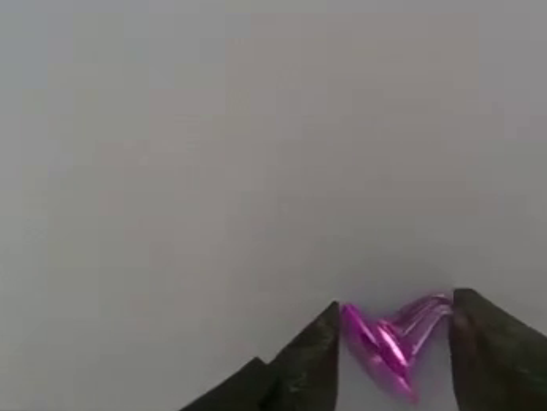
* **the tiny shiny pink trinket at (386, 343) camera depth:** 3.9 inches.
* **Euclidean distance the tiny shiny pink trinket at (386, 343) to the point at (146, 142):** 2.5 inches.
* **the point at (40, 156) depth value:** 4.5 inches.
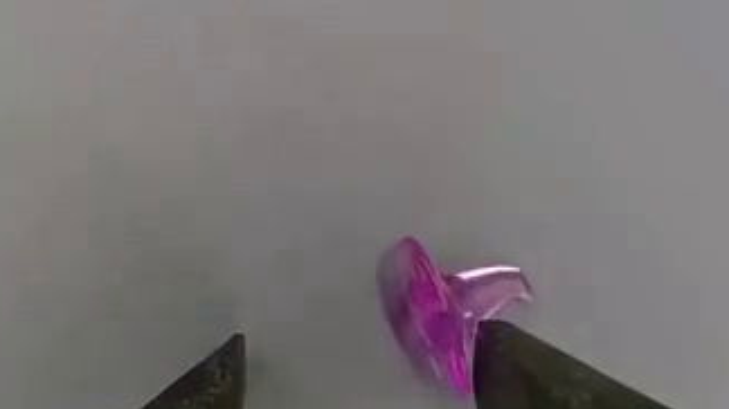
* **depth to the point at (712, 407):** 5.0 inches.
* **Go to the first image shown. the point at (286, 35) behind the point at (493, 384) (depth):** 1.5 inches.
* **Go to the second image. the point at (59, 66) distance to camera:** 4.0 inches.
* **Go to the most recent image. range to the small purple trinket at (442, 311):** 4.5 inches.
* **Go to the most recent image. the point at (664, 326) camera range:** 4.9 inches.
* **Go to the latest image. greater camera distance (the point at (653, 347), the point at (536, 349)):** The point at (653, 347).
